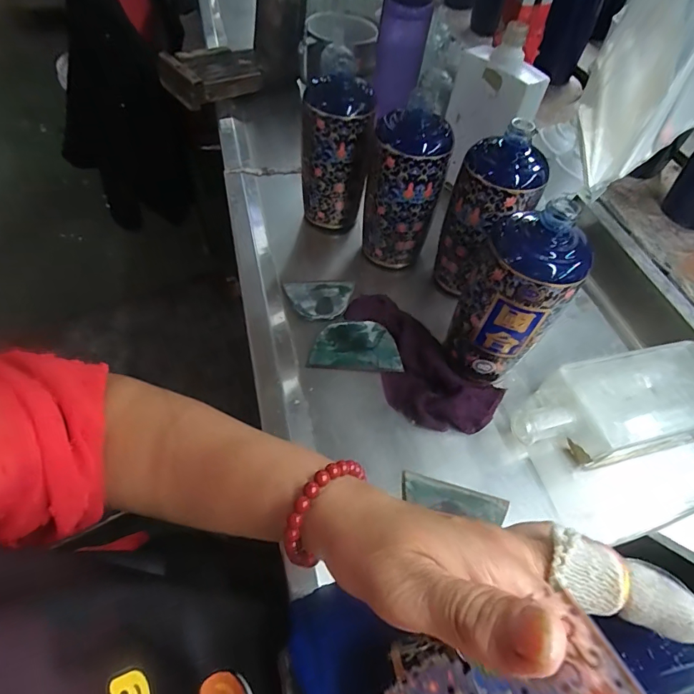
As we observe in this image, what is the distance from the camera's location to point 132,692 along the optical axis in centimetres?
20.0

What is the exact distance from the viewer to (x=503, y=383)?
1.483 ft

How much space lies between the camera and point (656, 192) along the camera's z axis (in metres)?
0.649

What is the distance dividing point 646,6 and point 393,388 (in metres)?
0.374

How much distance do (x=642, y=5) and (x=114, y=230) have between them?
4.972 ft

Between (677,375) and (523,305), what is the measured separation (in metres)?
0.206

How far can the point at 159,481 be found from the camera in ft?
0.837

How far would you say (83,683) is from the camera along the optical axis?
182 mm

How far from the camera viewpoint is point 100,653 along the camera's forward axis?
0.640 ft

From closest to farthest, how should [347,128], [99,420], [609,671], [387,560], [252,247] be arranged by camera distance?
[609,671]
[387,560]
[99,420]
[347,128]
[252,247]

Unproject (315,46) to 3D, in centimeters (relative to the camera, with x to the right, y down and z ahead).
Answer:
(-5.5, -51.6, 73.5)

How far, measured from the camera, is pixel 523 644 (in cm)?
12.9

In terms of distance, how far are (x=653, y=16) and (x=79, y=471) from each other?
525mm

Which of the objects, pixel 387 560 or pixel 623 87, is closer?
pixel 387 560

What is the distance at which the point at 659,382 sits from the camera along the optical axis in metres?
0.410

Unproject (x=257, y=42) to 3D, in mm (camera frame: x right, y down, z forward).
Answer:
(-166, -567, 797)

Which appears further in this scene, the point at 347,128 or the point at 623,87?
the point at 347,128

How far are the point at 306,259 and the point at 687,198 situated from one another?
0.524 meters

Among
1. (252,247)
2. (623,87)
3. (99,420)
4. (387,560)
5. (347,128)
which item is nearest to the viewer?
(387,560)

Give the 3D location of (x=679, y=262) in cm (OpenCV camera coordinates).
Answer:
(42.4, -10.7, 54.6)

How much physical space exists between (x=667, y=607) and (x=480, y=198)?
0.341 metres

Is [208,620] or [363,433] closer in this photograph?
[208,620]

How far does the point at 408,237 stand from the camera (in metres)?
0.496
